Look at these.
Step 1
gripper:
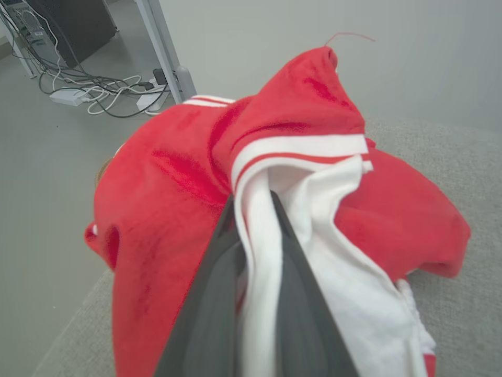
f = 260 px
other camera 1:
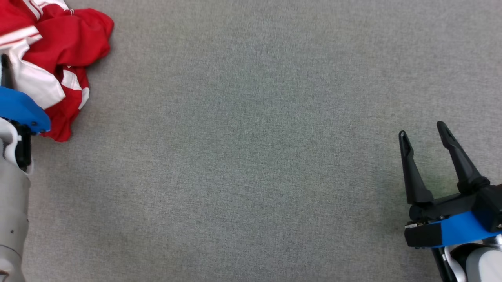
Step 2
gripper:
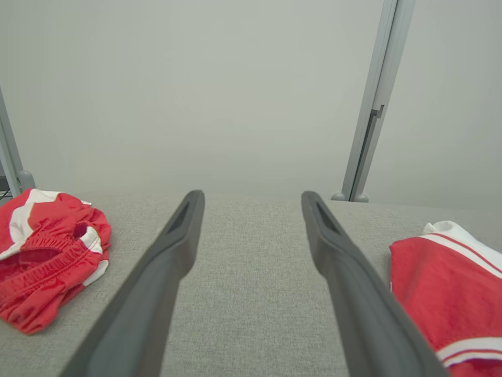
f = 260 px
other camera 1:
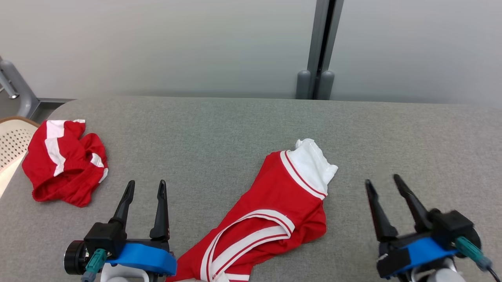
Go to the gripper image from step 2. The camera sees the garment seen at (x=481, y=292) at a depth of 8 inches.
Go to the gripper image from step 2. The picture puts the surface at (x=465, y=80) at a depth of 23 inches.
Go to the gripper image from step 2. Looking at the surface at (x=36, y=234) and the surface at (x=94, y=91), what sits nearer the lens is the surface at (x=36, y=234).
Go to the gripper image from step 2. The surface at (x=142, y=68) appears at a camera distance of 24 inches.
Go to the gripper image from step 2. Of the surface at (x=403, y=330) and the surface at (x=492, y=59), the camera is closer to the surface at (x=403, y=330).
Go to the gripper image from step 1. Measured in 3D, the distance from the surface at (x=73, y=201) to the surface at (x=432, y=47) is 39 inches.
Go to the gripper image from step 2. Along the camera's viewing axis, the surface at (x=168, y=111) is 26 inches out.
